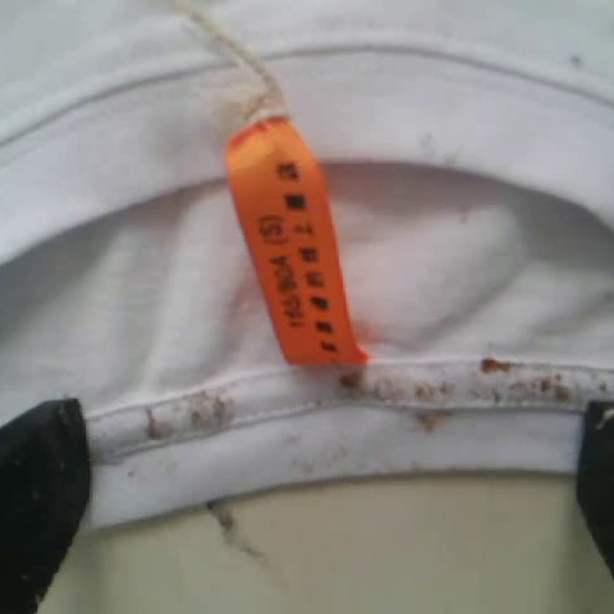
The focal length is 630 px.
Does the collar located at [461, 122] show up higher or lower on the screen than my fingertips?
higher
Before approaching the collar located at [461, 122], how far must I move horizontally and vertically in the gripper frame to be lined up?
0.021 meters to the right, 0.059 meters up
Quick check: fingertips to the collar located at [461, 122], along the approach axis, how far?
around 0.010 meters
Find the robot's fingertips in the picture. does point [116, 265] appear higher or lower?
higher
